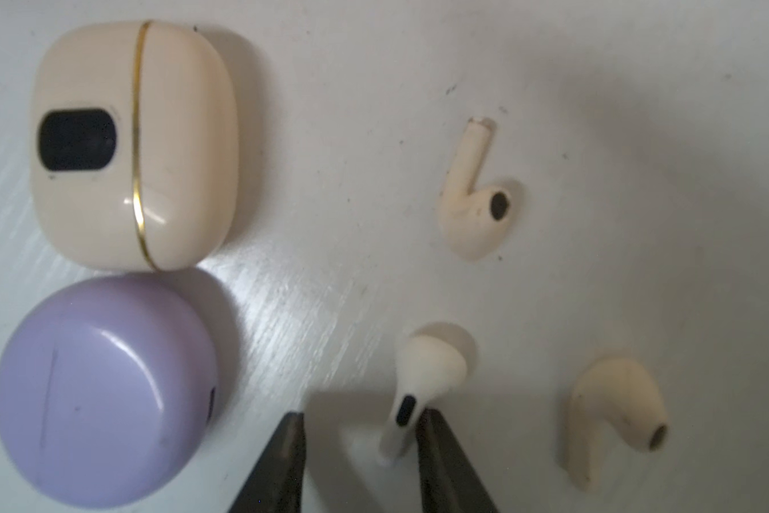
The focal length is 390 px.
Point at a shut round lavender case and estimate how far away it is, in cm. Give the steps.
Pixel: (107, 403)
Endpoints: (24, 319), (187, 461)
Apparent span = √((187 − 24)² + (461 − 319)²) = 216 px
Real span ≈ 4.7 cm
Depth = focal length × real span ÷ apparent span = 390 × 4.7 ÷ 216 = 8.5 cm
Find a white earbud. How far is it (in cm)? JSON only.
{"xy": [422, 374], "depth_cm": 9.4}
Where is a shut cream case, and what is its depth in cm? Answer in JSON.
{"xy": [130, 148], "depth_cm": 8.0}
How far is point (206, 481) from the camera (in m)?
0.10
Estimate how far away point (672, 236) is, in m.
0.09
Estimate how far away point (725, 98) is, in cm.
9.4
